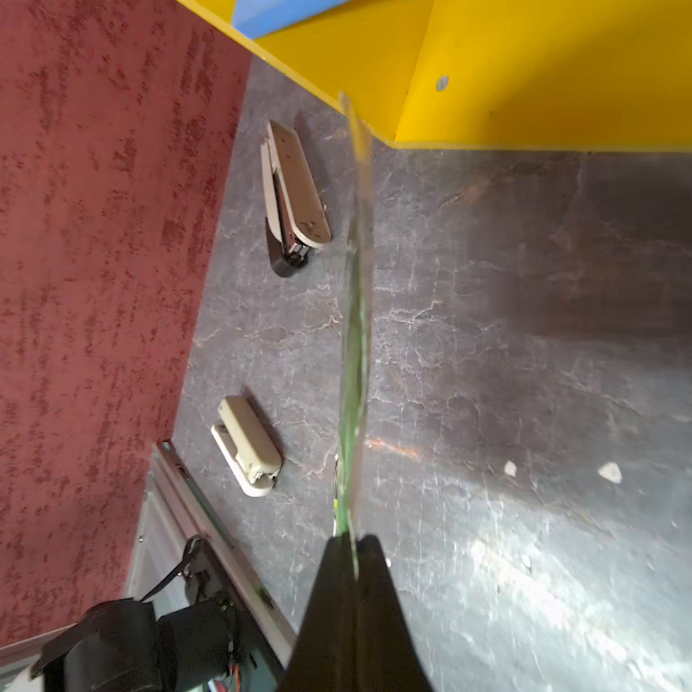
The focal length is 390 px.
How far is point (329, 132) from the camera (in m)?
0.370
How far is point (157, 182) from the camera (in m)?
0.537
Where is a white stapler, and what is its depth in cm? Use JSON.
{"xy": [298, 232], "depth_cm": 32.8}
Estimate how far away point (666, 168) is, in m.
0.178
